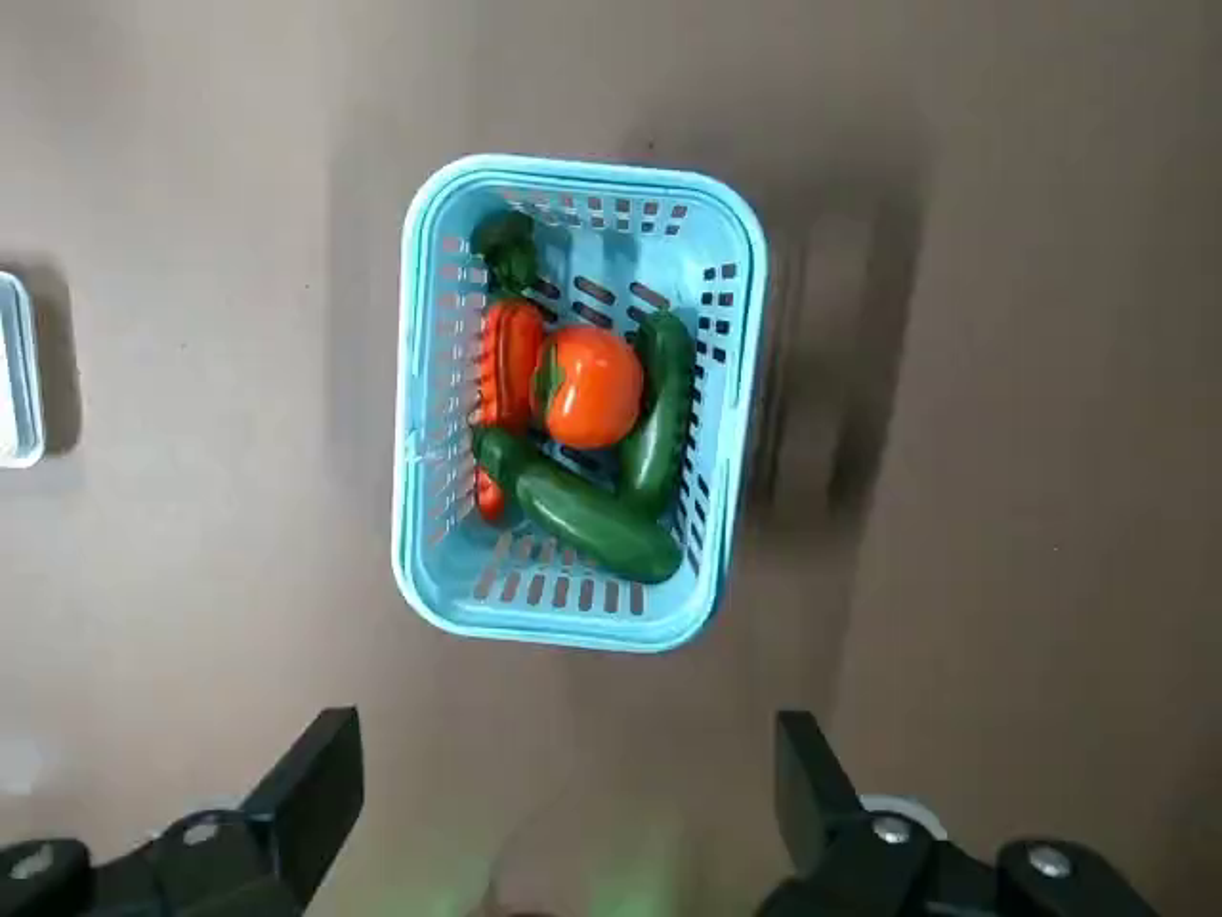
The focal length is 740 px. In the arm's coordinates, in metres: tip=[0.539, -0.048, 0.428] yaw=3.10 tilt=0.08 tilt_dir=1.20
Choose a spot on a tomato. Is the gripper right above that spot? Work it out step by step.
Tomato: pixel (589, 384)
Spot straight below the gripper: (616, 442)
Error right in the image ≈ -0.017 m
Error up in the image ≈ 0.040 m
Image right, in the arm's axes = (cos(yaw), sin(yaw)) = (cos(3.10), sin(3.10)) = (-0.999, 0.042)
Image up, in the arm's axes = (-sin(yaw), cos(yaw)) = (-0.042, -0.999)
Move = error right · image right + error up · image up = -0.017 · (-0.999, 0.042) + 0.040 · (-0.042, -0.999) = (0.015, -0.041) m
Target = tip + move = (0.539, -0.048) + (0.015, -0.041) = (0.554, -0.089) m
Distance to move = √(0.015² + (-0.041)²) = 0.044 m
Lined up (within 0.02 m)? 0.044 ≥ 0.02, so no
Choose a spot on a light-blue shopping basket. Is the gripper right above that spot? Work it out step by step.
Light-blue shopping basket: pixel (430, 459)
Spot straight below the gripper: (616, 442)
Error right in the image ≈ -0.111 m
Error up in the image ≈ -0.001 m
Image right, in the arm's axes = (cos(yaw), sin(yaw)) = (cos(3.10), sin(3.10)) = (-0.999, 0.042)
Image up, in the arm's axes = (-sin(yaw), cos(yaw)) = (-0.042, -0.999)
Move = error right · image right + error up · image up = -0.111 · (-0.999, 0.042) + (-0.001) · (-0.042, -0.999) = (0.111, -0.004) m
Target = tip + move = (0.539, -0.048) + (0.111, -0.004) = (0.650, -0.052) m
Distance to move = √(0.111² + (-0.004)²) = 0.111 m
Lined up (within 0.02 m)? 0.111 ≥ 0.02, so no
